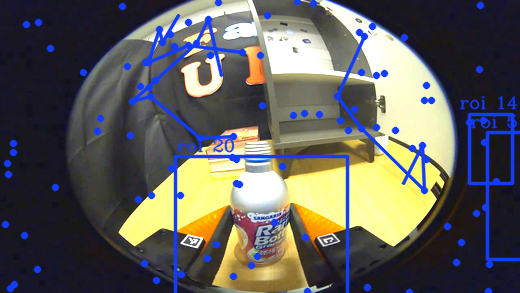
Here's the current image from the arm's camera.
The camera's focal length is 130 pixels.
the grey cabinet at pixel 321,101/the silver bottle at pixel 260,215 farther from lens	grey cabinet
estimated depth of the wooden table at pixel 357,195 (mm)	251
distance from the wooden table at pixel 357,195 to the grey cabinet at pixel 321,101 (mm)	482
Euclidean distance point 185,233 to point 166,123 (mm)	1000
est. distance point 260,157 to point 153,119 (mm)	1001
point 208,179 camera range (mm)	457
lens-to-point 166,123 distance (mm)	788
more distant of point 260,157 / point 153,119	point 153,119
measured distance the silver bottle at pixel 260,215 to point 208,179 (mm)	412
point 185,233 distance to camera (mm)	72
